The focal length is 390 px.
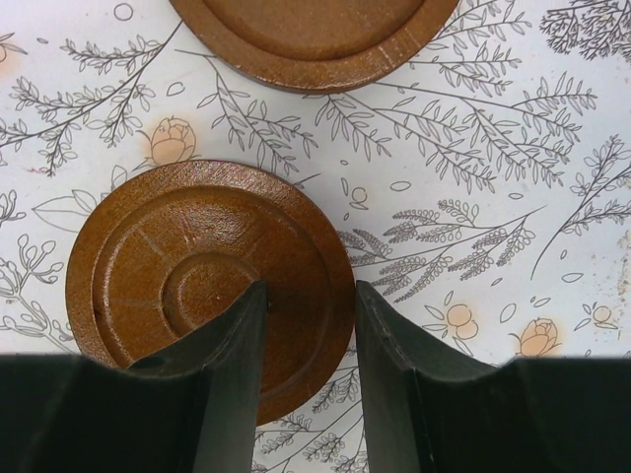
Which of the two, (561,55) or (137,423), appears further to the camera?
(561,55)

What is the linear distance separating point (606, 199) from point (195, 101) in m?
0.168

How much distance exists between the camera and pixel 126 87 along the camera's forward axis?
0.459ft

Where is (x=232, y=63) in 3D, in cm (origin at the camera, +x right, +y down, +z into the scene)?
(-2.8, -6.0, 13.0)

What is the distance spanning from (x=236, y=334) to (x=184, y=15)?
0.105 metres

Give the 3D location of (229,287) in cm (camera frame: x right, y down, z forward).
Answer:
(-3.3, 1.8, 15.0)

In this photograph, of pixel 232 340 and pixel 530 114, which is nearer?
pixel 232 340

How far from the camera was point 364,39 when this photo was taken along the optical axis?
0.132 m

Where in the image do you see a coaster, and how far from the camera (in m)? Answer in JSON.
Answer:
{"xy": [197, 276], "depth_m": 0.148}

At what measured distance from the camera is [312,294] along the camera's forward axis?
15.0cm

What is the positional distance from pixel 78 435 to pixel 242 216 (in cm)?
11.1

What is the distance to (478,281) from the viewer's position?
0.162 meters

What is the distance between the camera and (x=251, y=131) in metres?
0.145

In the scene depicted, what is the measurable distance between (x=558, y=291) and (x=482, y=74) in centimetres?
9.6

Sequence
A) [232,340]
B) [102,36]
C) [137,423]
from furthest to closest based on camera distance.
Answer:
[102,36] > [232,340] > [137,423]

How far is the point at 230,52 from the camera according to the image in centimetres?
12.9

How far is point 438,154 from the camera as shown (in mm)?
150

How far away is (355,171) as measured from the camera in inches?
5.90
